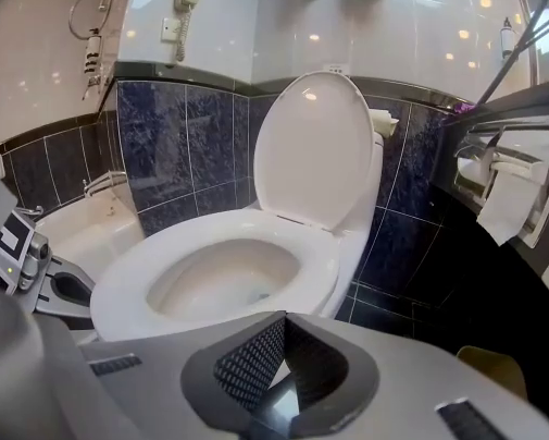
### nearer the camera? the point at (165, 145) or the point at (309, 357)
the point at (309, 357)

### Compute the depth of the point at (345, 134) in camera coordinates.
approximately 376 mm

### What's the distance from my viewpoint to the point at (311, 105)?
approximately 410 mm

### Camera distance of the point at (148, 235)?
approximately 517 mm

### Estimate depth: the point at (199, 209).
approximately 685 mm

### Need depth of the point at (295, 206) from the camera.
approximately 475 mm

